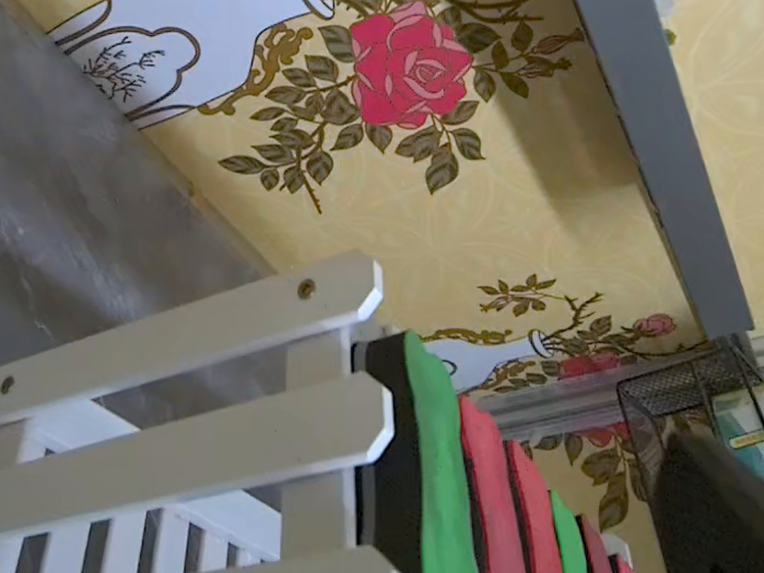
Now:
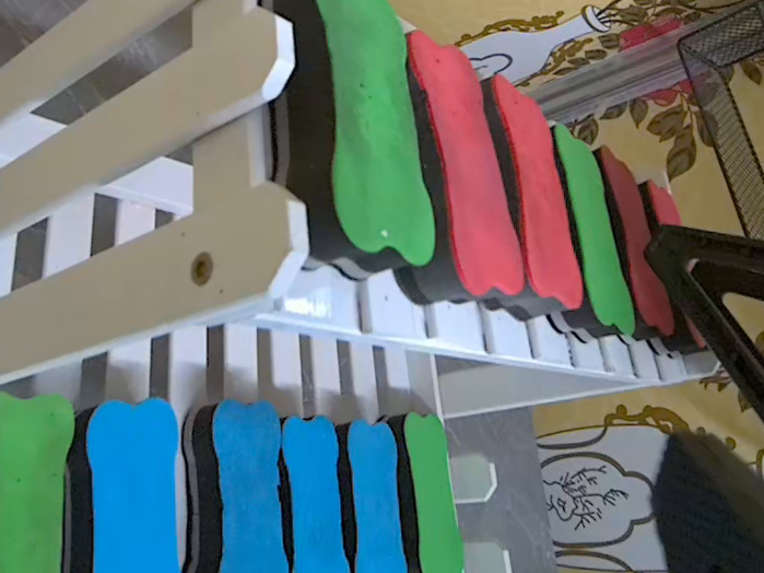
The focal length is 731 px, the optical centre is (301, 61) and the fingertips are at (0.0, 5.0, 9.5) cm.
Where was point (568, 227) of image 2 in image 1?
out of view
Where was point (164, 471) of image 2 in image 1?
out of view
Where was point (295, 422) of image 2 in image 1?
out of view
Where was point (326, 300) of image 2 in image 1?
out of view
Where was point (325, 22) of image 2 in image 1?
[413, 392]
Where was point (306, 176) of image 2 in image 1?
[395, 544]
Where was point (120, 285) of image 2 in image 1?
out of view
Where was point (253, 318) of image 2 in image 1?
out of view
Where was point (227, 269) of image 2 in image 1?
out of view
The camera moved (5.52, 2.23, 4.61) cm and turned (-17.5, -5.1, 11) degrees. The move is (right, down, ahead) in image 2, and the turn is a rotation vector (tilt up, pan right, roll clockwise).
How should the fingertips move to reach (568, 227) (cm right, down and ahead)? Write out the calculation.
In image 1: out of view, so can't triangulate
Depth ≈ 24.1 cm
Right of the camera ≈ 8.8 cm
Down from the camera ≈ 5.1 cm
Offset = (right, down, depth) - fingertips = (8.8, 5.1, 24.1) - (0.0, 5.0, 9.5) = (8.8, 0.1, 14.6) cm
Between the fingers? no
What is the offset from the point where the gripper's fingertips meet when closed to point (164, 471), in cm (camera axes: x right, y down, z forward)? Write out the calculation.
In image 1: out of view, so can't triangulate
Depth ≈ 26.6 cm
Right of the camera ≈ -5.0 cm
Down from the camera ≈ 14.0 cm
Offset = (right, down, depth) - fingertips = (-5.0, 14.0, 26.6) - (0.0, 5.0, 9.5) = (-5.0, 9.0, 17.1) cm
Between the fingers? no
